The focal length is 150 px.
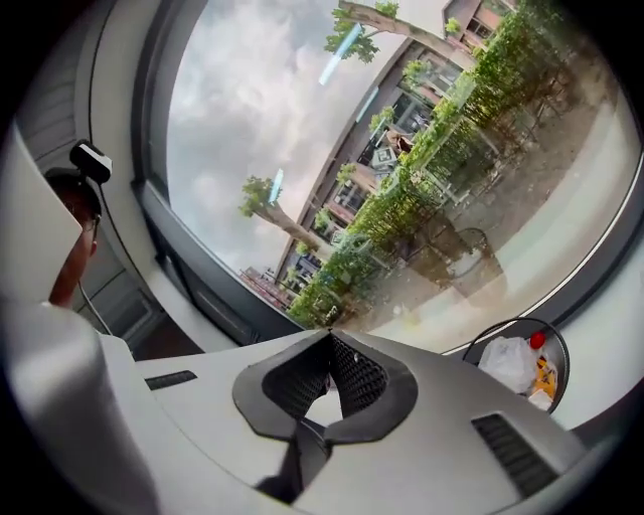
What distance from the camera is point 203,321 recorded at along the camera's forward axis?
1.068 metres

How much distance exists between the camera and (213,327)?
1.085m

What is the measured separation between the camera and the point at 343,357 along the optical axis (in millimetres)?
86

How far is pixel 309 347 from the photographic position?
8.3 centimetres

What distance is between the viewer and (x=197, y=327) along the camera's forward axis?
40.03 inches

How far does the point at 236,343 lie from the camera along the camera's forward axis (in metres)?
1.107

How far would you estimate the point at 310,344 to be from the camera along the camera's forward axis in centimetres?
8.5

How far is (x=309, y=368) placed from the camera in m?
0.080

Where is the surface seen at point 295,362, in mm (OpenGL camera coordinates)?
(-17, -56, -70)

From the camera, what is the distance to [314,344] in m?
0.087
